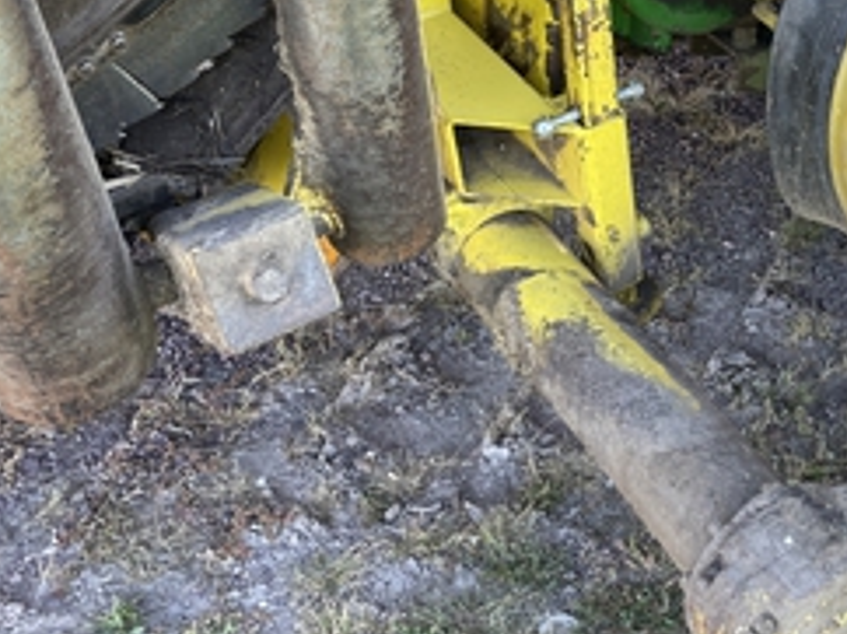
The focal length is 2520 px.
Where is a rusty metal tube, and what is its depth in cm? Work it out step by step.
Position in the image: (607, 383)
Endpoints: (474, 229), (726, 523)
Apparent span = sqrt((726 - 474)^2 + (523 - 229)^2) = 387 px
Real span ≈ 24.8 cm
Depth = focal length * real span / apparent span = 2520 * 24.8 / 387 = 161.5 cm
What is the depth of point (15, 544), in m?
1.906
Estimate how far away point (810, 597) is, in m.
1.465
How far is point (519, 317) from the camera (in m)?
1.676
